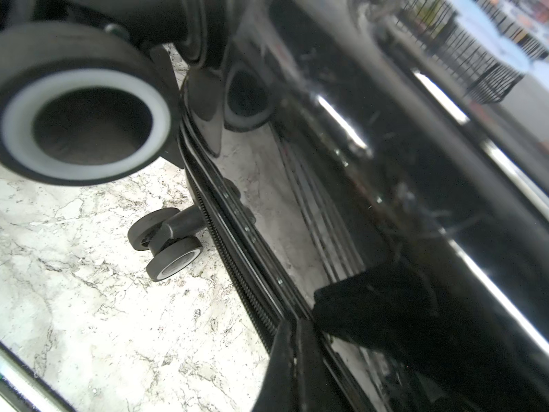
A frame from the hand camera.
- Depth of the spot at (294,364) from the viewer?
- 69 millimetres
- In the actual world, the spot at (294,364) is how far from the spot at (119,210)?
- 313 millimetres
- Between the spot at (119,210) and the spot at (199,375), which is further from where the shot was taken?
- the spot at (119,210)
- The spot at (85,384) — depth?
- 242 millimetres
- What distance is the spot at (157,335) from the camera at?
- 262 millimetres
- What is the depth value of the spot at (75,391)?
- 239 millimetres
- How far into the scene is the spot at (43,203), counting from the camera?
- 298 millimetres
